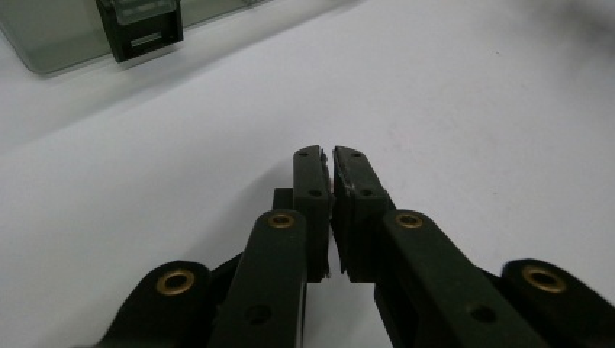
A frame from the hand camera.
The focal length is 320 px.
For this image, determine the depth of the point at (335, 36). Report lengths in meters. approximately 0.164 m
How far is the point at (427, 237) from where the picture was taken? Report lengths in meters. approximately 0.066 m
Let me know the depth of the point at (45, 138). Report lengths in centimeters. approximately 9.8 cm
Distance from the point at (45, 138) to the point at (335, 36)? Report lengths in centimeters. approximately 13.2 cm
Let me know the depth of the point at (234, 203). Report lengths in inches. approximately 4.1 in
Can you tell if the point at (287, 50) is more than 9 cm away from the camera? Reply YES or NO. YES
